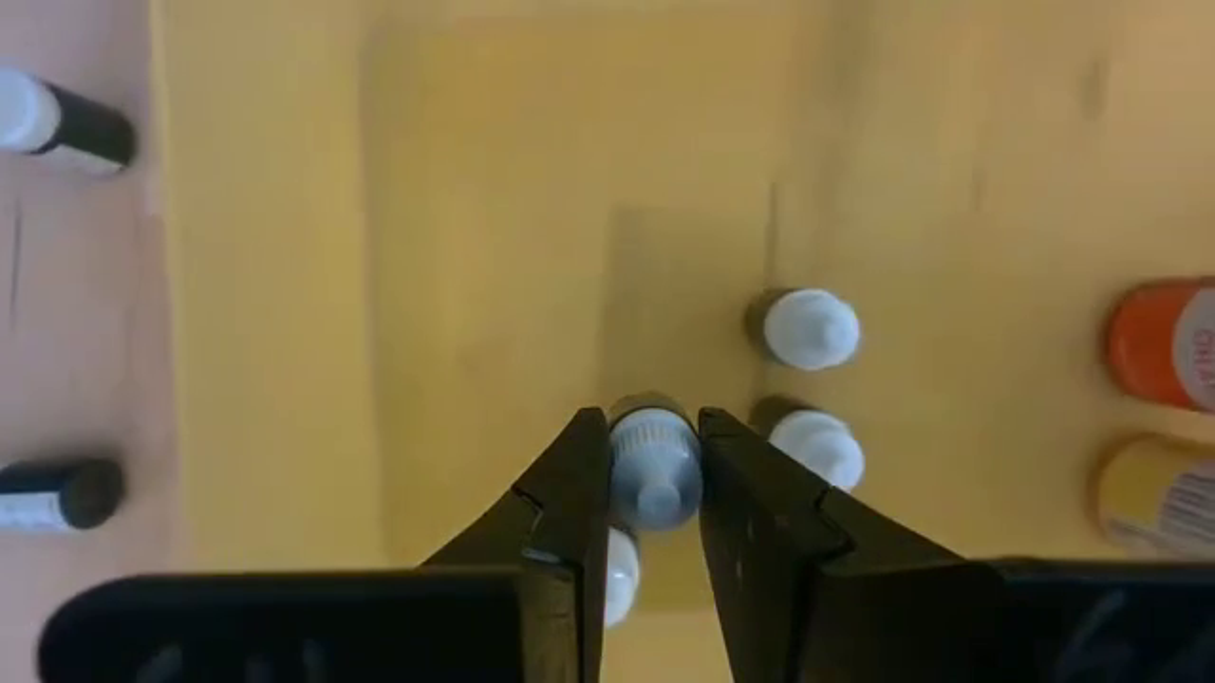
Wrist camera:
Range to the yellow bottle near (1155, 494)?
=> 5.9 inches.
